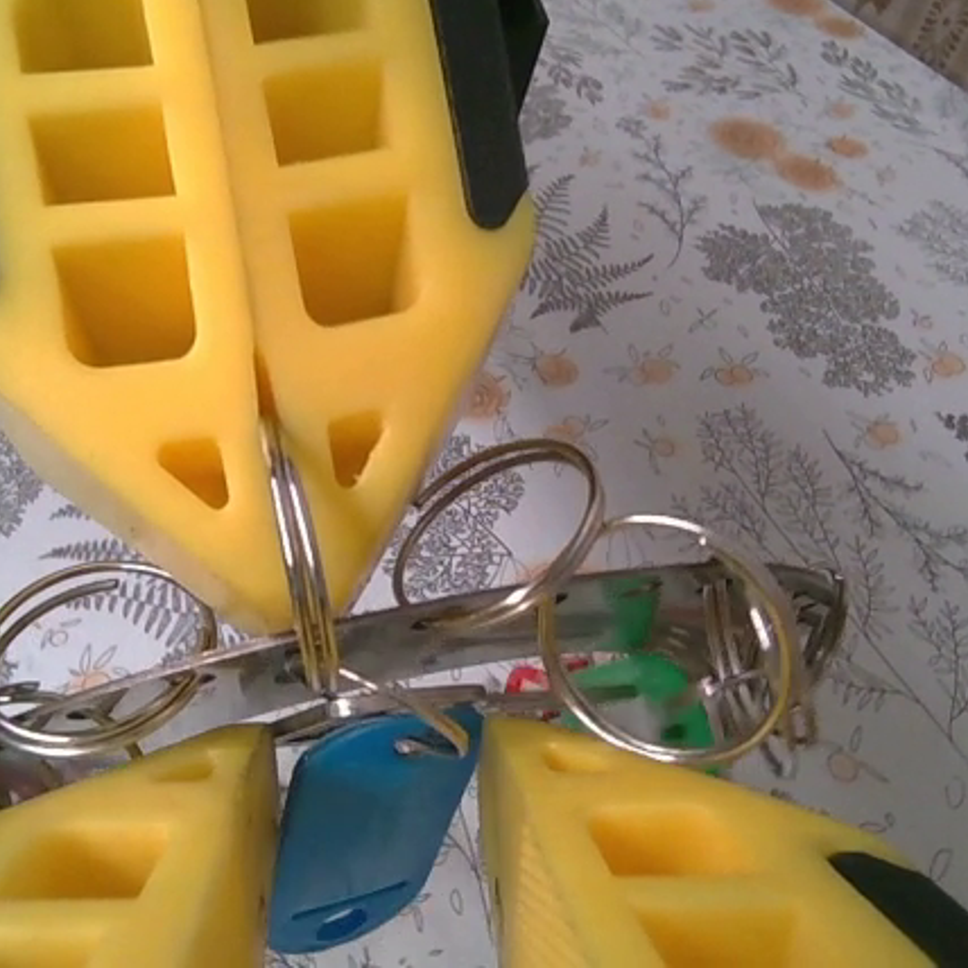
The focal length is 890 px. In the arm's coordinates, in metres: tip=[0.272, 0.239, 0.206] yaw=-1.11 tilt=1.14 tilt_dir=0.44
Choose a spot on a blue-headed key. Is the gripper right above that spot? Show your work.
Blue-headed key: at (363, 833)
Going straight down, the gripper lands at: (379, 761)
Gap right in the image ~ -0.002 m
Gap up in the image ~ -0.004 m
Image right, in the arm's axes = (cos(yaw), sin(yaw)) = (cos(-1.11), sin(-1.11)) = (0.445, -0.896)
Image up, in the arm's axes = (-sin(yaw), cos(yaw)) = (0.896, 0.445)
Move = gap right * image right + gap up * image up = -0.002 * (0.445, -0.896) + (-0.004) * (0.896, 0.445) = (-0.004, 0.000) m
Goal = tip + move = (0.272, 0.239) + (-0.004, 0.000) = (0.268, 0.239) m
Distance to move = sqrt((-0.004)**2 + 0.000**2) = 0.004 m
Lined up (within 0.02 m)? 0.004 < 0.02, so yes
